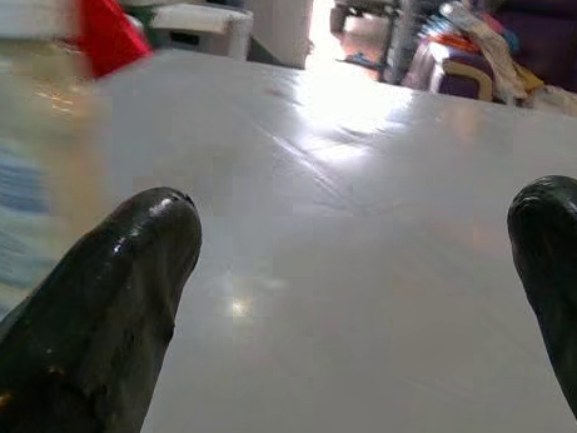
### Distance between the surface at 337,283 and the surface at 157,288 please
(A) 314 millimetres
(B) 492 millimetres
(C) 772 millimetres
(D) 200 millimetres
(D) 200 millimetres

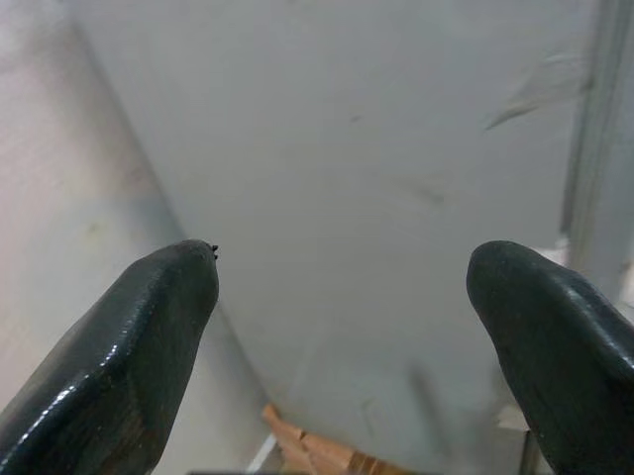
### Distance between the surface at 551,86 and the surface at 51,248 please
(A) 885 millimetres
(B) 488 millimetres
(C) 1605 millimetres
(B) 488 millimetres

